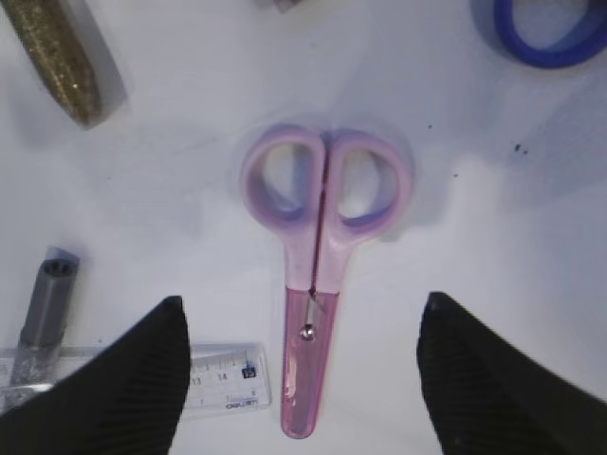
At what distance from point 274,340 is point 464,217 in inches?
3.23

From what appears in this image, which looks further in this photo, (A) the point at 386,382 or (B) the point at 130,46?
(A) the point at 386,382

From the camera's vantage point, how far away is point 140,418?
8.9 cm

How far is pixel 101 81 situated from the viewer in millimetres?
142

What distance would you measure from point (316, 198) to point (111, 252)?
0.253 feet

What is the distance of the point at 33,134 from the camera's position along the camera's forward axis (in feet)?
0.49

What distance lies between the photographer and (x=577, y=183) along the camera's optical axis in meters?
0.14

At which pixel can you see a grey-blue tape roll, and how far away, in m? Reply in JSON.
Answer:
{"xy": [550, 32], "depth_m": 0.126}

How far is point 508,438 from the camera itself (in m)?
0.07

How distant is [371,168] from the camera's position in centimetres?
14.5

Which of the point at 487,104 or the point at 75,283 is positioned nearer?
the point at 487,104

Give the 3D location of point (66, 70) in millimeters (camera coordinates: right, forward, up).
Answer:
(-66, 130, 39)

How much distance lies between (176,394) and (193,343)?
72 mm

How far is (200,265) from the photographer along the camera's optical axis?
165 millimetres

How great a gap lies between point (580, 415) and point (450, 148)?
8.8 centimetres

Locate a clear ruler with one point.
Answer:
(220, 378)

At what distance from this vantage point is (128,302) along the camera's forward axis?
0.17 meters

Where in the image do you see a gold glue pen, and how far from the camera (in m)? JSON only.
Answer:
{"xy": [57, 57], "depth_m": 0.129}

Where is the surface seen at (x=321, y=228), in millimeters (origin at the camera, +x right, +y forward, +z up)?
(5, 150, -6)

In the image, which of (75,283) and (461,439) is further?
(75,283)
